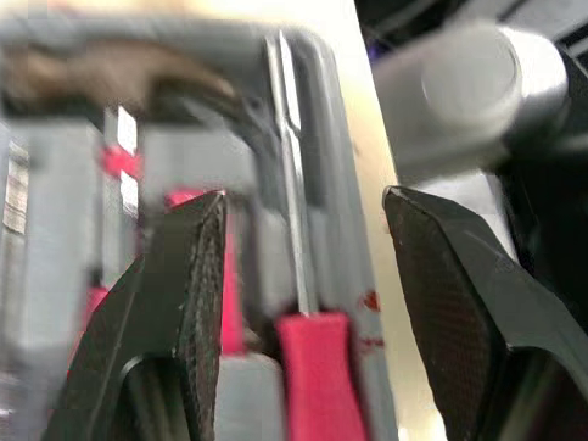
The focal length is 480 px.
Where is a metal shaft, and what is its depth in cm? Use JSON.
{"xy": [279, 52], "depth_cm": 17.2}
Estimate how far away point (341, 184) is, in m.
0.16
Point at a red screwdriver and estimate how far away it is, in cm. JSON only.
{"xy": [325, 417], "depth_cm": 12.9}
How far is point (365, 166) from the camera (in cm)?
18.2
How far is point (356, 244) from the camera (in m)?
0.15
